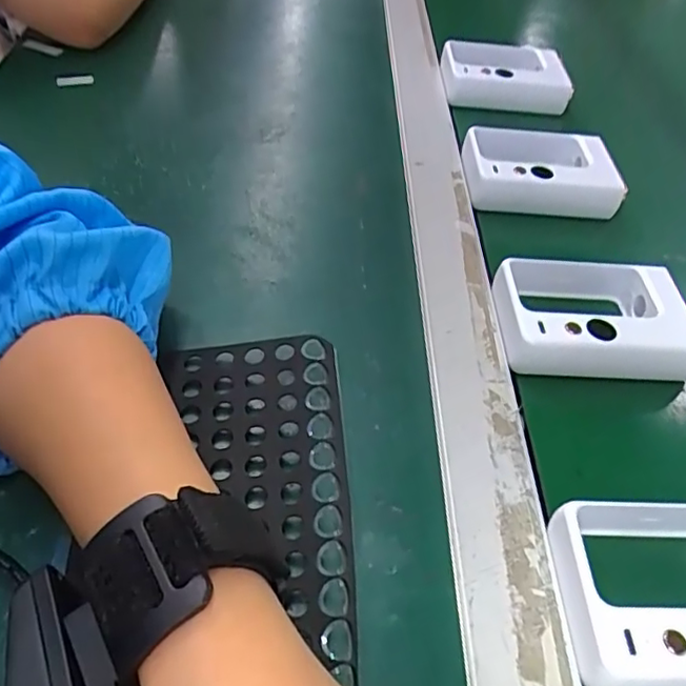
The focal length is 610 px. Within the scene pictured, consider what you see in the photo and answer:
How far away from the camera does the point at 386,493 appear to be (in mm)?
254

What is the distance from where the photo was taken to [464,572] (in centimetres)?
23.6

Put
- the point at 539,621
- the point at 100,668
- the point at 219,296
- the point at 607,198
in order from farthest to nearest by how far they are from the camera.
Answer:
the point at 607,198 > the point at 219,296 > the point at 539,621 > the point at 100,668

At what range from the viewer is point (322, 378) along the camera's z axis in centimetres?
27.5

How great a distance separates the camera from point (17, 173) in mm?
216

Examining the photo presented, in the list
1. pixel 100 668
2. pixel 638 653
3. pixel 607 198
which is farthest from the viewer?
pixel 607 198

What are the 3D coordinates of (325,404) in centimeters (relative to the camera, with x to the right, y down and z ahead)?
(-0.8, 2.7, 26.6)

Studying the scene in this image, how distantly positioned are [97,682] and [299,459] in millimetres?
110

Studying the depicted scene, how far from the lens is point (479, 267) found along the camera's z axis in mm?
344

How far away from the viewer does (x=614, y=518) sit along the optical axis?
24.7cm

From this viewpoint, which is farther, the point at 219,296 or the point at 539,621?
the point at 219,296

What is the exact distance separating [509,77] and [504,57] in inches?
2.16

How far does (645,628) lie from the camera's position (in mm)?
209

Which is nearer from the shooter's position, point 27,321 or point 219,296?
point 27,321

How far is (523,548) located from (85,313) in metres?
0.19

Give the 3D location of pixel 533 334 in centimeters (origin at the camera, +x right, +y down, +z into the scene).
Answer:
(9.2, -0.4, 29.1)

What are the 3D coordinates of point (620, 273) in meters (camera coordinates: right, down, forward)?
(0.152, -0.038, 0.331)

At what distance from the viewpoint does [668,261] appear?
37.1 cm

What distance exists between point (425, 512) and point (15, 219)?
7.46 inches

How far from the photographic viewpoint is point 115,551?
154 mm

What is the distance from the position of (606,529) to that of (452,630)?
0.08 m

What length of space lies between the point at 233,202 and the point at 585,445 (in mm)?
240

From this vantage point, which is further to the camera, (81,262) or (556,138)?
(556,138)
